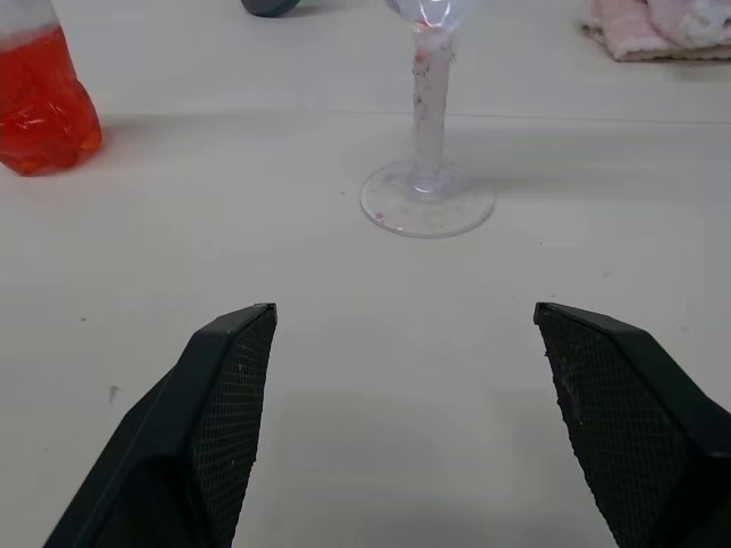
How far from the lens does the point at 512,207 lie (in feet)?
0.783

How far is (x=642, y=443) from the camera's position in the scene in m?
0.066

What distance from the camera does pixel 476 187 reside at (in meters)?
0.249

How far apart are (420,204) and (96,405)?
171 millimetres

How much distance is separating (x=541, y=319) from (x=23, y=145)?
301mm

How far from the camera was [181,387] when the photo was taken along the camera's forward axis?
65 mm

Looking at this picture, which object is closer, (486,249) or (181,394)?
(181,394)

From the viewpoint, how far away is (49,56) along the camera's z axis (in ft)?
0.817

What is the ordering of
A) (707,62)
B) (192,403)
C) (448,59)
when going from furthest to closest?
(707,62)
(448,59)
(192,403)

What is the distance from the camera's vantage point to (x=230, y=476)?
2.76 inches

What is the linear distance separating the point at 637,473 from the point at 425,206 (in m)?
0.185

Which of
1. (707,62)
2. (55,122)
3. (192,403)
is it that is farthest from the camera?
(707,62)

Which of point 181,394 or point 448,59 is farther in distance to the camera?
point 448,59

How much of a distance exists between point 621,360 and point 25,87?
0.310 metres

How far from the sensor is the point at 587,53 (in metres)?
0.390

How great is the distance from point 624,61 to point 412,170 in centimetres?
25.9

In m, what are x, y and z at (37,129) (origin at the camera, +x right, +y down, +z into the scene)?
(-0.189, -0.086, 0.259)

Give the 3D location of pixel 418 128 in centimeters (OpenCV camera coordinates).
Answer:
(2.7, -7.2, 21.7)

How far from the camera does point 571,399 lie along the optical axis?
0.281 feet

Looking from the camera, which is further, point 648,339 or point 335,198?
point 335,198

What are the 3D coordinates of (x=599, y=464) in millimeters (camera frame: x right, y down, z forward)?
(40, 31, 76)

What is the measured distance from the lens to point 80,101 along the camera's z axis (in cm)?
26.9
